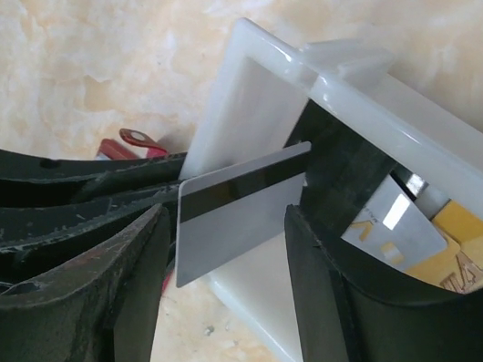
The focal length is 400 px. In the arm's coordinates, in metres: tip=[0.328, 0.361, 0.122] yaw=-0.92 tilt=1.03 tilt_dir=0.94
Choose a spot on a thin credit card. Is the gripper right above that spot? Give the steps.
Thin credit card: pixel (237, 198)
Where the gripper would land: (275, 208)
Offset right in the image ≈ -0.009 m
Offset up in the image ≈ 0.004 m
Image right, in the arm's axes = (cos(yaw), sin(yaw)) = (cos(-0.92), sin(-0.92)) = (0.606, -0.796)
Image up, in the arm's axes = (-sin(yaw), cos(yaw)) = (0.796, 0.606)
Move = offset right × image right + offset up × image up = -0.009 × (0.606, -0.796) + 0.004 × (0.796, 0.606) = (-0.002, 0.010) m
Goal = tip + move = (0.328, 0.361) + (-0.002, 0.010) = (0.326, 0.371) m
Length of the move = √((-0.002)² + 0.010²) = 0.010 m
Lined up (within 0.02 m)? 0.010 < 0.02, so yes
